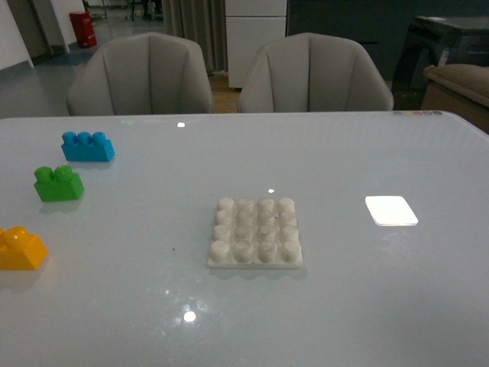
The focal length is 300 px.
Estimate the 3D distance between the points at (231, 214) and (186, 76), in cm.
68.1
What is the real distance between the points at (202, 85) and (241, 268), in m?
0.714
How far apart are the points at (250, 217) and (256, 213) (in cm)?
1.5
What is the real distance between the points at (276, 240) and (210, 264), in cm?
9.8
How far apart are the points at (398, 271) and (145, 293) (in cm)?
33.6
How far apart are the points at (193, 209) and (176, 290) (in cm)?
15.8
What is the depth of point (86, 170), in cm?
58.7
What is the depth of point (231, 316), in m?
0.350
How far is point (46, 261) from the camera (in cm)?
41.0
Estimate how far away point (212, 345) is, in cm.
32.8
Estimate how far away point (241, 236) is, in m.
0.417
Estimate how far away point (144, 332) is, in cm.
33.5
